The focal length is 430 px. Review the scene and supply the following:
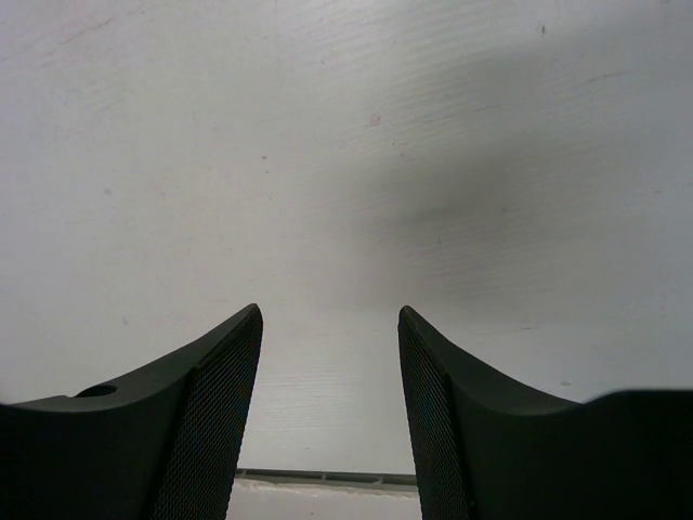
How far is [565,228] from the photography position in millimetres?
211

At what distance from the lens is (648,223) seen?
0.656ft

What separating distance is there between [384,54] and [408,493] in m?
0.360

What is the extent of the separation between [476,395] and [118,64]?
0.780ft

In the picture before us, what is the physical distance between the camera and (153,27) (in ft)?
0.664

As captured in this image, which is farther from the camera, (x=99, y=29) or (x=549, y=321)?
(x=549, y=321)

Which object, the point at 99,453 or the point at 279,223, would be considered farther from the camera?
the point at 279,223

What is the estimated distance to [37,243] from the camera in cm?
31.3

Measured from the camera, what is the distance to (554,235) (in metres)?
0.215

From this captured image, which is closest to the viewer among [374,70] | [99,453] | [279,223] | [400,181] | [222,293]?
[99,453]

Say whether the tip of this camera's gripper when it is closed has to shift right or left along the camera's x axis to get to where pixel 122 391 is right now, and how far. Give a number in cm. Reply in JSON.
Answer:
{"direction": "left", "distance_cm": 3.4}

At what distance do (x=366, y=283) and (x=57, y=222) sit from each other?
0.726 ft

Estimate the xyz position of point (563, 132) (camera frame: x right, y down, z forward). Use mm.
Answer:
(96, -59, 187)

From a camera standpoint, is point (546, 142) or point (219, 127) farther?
point (219, 127)

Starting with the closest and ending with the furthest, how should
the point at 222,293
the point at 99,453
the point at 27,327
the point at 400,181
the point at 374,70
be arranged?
the point at 99,453
the point at 374,70
the point at 400,181
the point at 222,293
the point at 27,327

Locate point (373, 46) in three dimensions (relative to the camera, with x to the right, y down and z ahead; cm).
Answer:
(1.1, -9.7, 18.5)

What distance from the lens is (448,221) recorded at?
0.736 feet

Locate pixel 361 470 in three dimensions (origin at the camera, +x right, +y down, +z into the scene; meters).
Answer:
(0.013, 0.186, 0.384)

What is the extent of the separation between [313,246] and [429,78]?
0.371 feet

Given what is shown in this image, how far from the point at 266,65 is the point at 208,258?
0.432 ft

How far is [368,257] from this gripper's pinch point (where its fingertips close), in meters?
0.104

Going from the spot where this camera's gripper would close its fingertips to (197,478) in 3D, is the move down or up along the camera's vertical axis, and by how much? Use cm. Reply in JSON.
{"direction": "down", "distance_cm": 2.7}

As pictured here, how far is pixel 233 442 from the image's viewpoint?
0.113 meters

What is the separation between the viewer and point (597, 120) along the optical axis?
18.1cm

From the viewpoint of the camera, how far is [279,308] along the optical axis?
0.954 ft

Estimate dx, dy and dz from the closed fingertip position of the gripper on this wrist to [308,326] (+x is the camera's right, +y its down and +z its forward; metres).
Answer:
(-0.021, 0.025, 0.145)

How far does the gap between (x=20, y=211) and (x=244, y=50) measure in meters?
0.217
